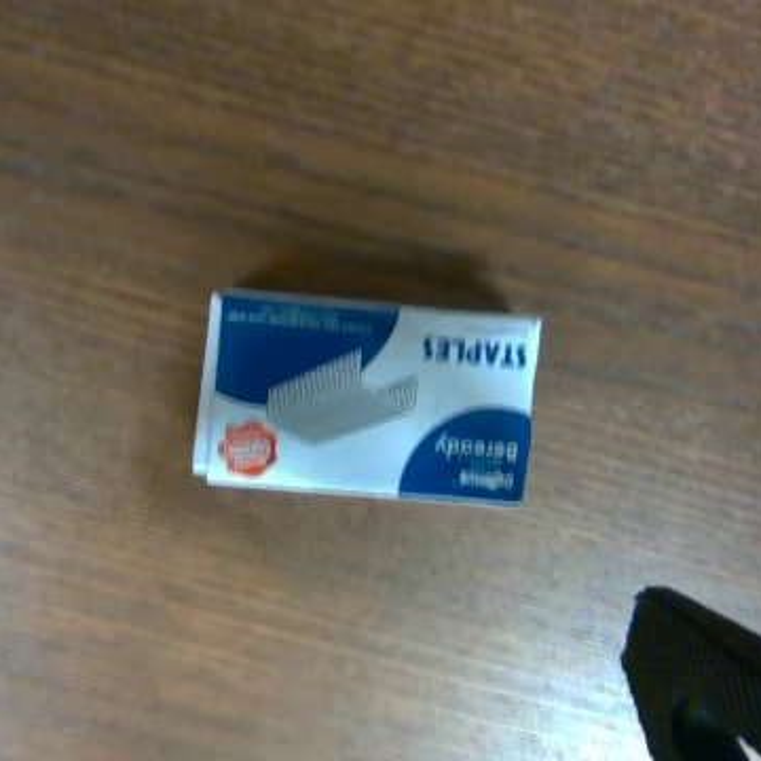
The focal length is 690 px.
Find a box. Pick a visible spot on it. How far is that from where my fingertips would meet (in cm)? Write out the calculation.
Where the fingertips would meet: pixel (296, 624), depth ≈ 9.5 cm
Box: pixel (368, 394), depth ≈ 10.7 cm
Ahead = object depth - fingertip depth = 10.7 - 9.5 = 1.2 cm
Right of the fingertips ≈ 1.1 cm
Down from the fingertips ≈ -3.2 cm
Total distance = √(ahead² + right² + down²) = √(1.2² + 1.1² + (-3.2)²) = 3.6 cm
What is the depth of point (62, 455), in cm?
12.4
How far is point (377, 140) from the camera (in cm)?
11.8
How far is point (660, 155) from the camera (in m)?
0.119
